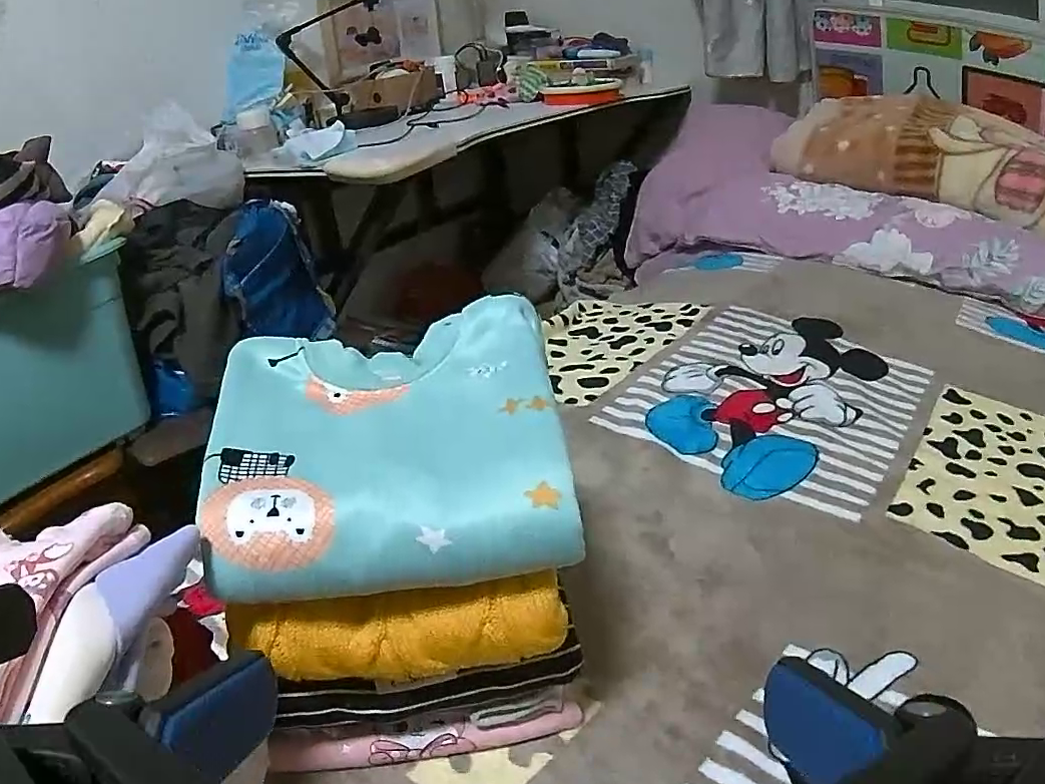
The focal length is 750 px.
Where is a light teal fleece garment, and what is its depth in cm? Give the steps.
Pixel: (349, 473)
Endpoints: (200, 488), (560, 425)
Span in pixels = √((560 − 200)² + (488 − 425)²) = 365 px
Physical span ≈ 19.9 cm
Distance = focal length × physical span ÷ span in pixels = 750 × 19.9 ÷ 365 = 40.9 cm
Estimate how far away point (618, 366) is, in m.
0.872
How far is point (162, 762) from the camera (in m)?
0.071
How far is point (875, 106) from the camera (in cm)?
113.6
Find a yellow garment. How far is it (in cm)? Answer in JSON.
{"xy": [405, 632], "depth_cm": 38.8}
